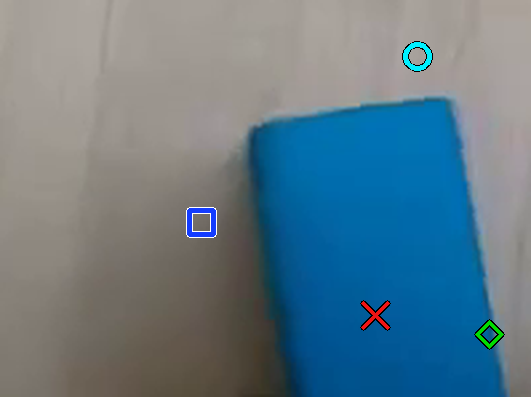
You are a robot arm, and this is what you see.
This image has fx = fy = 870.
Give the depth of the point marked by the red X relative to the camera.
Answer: 9.2 cm
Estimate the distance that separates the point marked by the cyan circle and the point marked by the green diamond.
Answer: 3.7 cm
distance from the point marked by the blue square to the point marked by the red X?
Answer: 2.7 cm
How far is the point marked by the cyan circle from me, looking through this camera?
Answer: 11.1 cm
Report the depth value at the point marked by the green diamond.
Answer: 9.3 cm
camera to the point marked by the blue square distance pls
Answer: 10.8 cm
